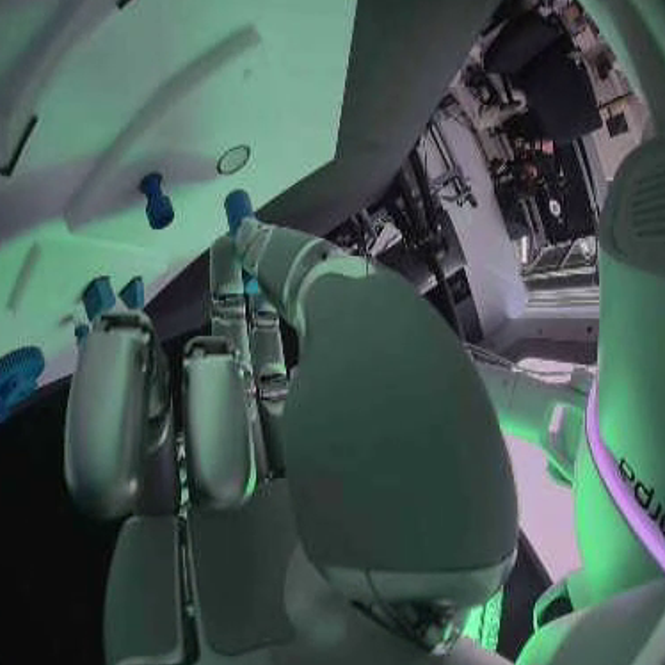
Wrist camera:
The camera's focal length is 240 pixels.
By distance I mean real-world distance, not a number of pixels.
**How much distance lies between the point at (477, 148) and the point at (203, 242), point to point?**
About 304.4 cm, straight-line.

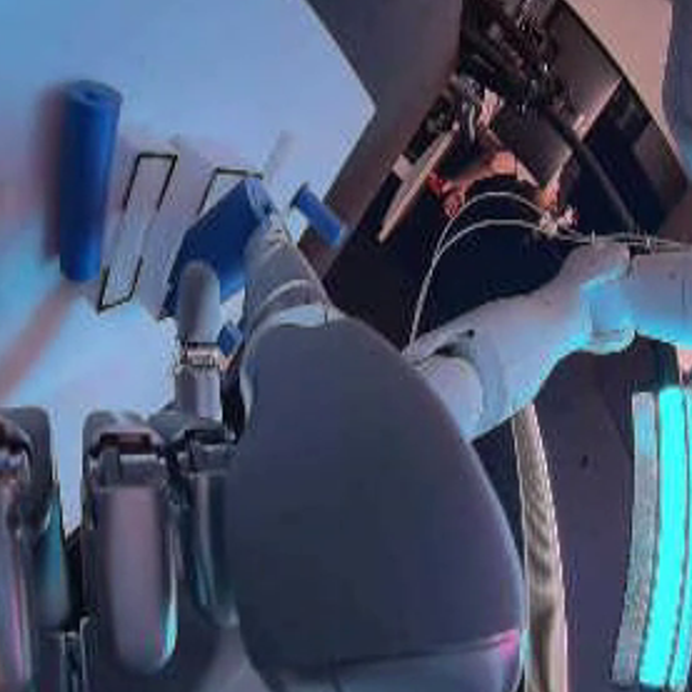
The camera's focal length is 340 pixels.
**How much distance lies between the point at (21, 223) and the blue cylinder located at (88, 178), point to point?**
About 2.6 cm, straight-line.

